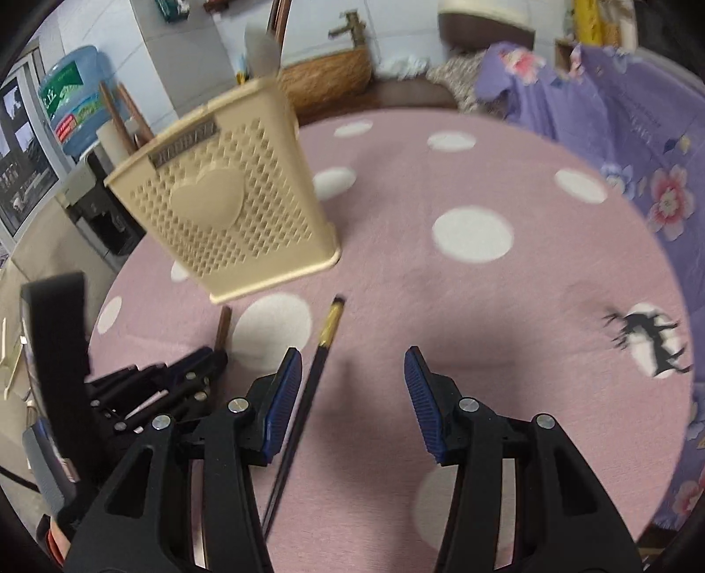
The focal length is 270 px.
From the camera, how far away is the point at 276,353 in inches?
7.42

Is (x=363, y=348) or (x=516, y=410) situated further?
(x=363, y=348)

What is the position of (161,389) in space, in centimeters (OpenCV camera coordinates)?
(-12.9, 7.0, 13.8)

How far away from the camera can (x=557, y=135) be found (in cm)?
37.1

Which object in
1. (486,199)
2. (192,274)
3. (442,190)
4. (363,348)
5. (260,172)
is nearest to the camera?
(260,172)

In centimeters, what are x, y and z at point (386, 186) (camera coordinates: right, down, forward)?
(3.7, -10.9, 28.7)

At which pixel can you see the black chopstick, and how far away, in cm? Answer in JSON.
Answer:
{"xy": [317, 366], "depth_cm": 17.2}

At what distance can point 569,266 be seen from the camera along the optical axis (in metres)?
0.169

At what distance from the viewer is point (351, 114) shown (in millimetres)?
496

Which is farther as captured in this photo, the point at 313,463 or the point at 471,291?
the point at 471,291

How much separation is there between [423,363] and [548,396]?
3.93 inches

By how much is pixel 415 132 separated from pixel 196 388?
1.394 feet

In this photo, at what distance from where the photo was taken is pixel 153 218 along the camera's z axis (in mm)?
153

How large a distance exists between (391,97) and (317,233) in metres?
0.555

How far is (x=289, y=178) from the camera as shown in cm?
16.0

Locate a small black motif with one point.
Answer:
(648, 335)

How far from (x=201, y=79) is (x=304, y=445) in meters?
1.094

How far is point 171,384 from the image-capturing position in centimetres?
14.2

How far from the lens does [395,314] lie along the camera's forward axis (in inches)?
7.32
